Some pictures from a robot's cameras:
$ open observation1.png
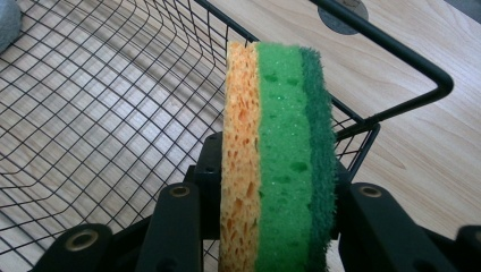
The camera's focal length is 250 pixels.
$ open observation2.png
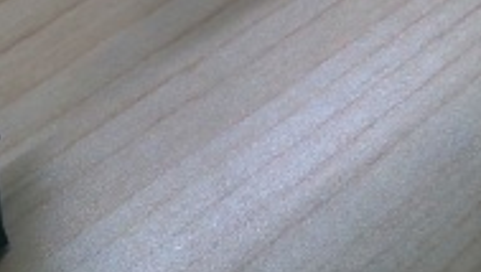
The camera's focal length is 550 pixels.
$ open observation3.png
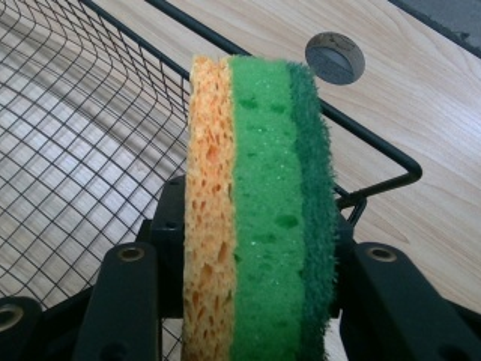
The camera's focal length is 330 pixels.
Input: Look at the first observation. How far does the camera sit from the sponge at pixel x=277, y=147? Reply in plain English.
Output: I'd estimate 6.3 cm.
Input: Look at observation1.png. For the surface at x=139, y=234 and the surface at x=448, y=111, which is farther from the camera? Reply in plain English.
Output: The farther one is the surface at x=448, y=111.
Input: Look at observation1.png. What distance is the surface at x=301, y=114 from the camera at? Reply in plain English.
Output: Roughly 6.5 cm.
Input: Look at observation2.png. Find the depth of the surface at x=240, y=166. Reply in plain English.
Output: Looks like 10.3 cm.
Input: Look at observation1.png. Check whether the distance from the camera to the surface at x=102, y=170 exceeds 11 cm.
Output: Yes.
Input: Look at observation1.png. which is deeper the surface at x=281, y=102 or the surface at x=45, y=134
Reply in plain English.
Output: the surface at x=45, y=134
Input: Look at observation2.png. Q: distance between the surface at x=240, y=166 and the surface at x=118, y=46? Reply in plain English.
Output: Somewhere around 3.6 cm.
